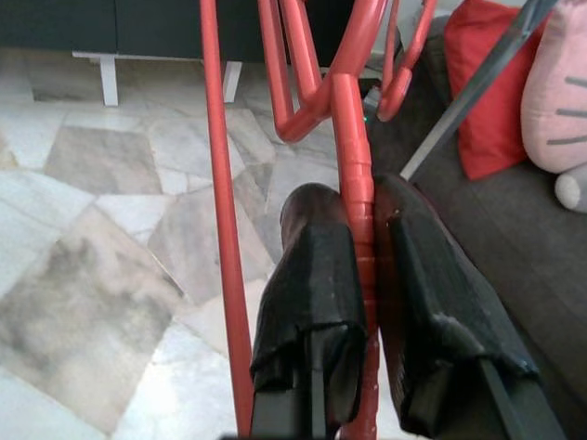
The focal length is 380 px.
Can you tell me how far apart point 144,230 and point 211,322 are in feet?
0.92

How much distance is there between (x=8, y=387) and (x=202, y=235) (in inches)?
18.51

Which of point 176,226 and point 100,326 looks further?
point 176,226

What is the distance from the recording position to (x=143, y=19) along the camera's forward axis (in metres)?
0.93

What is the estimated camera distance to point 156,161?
1.05 m

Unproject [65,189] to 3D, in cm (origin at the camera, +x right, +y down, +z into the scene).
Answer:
(-54.8, -7.2, 89.1)

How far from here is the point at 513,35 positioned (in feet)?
1.52

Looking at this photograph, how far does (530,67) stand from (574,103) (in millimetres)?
124

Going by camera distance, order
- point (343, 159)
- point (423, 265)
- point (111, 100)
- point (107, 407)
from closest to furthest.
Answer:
point (423, 265)
point (343, 159)
point (107, 407)
point (111, 100)

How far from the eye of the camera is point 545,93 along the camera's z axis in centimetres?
69.7

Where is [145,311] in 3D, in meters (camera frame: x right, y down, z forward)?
(-0.307, 0.190, 0.774)

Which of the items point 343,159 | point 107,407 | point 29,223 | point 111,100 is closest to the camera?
point 343,159

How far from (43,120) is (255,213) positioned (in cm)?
62.6

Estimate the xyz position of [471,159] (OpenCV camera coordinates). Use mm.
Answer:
(389, -133, 814)

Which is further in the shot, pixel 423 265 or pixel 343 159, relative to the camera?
pixel 343 159

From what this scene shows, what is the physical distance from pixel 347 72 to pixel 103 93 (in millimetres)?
1251

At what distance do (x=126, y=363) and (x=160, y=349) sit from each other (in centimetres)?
6.4

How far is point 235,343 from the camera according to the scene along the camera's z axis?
95 millimetres

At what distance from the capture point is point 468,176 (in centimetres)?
82.5

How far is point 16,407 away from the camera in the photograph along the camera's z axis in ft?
1.99

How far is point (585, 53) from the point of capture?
65.3 cm

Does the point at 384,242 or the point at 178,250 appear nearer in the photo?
the point at 384,242

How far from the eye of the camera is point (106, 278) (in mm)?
790
